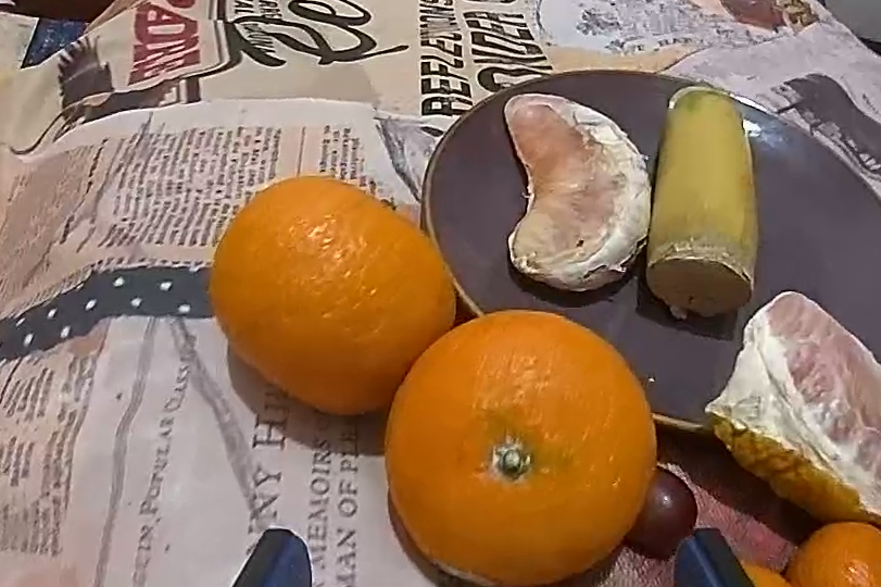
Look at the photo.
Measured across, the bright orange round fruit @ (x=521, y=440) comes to 6 centimeters.
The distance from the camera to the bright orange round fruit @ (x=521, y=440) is 13 centimeters.
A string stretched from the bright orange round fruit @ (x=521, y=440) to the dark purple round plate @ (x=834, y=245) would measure 19 centimeters.
